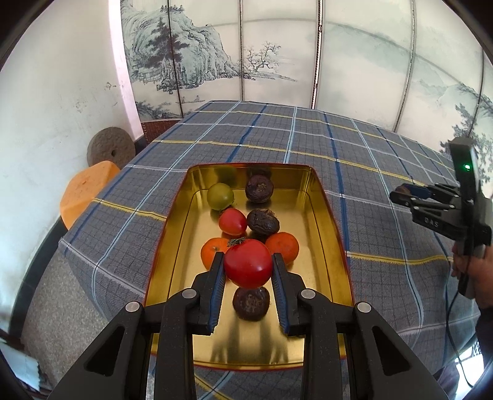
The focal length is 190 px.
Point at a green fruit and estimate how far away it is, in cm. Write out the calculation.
Position in the image: (220, 196)
Endpoints: (208, 203), (231, 189)
Span in the image = sqrt((231 - 208)**2 + (203 - 189)**2) = 27 px
Actual span ~ 3.7 cm
Distance = focal length * actual span / span in the image = 190 * 3.7 / 27 = 26.0 cm
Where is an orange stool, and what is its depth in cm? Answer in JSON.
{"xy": [84, 192], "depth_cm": 55.9}
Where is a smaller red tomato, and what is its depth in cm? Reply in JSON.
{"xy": [233, 220], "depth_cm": 21.9}
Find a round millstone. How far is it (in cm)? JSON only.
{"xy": [111, 150], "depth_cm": 119.2}
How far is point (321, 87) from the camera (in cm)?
75.7
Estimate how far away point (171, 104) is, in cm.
124.5
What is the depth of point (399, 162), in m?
0.368
